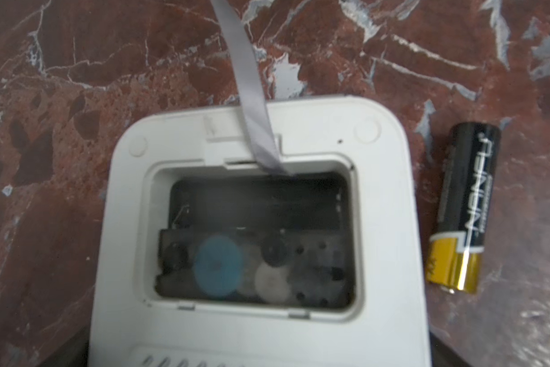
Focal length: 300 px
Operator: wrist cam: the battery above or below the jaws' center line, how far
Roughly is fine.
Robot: Up: 4 cm
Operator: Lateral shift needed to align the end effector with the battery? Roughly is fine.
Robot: Right: 6 cm
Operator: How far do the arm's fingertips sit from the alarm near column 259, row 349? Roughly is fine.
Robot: Roughly 3 cm
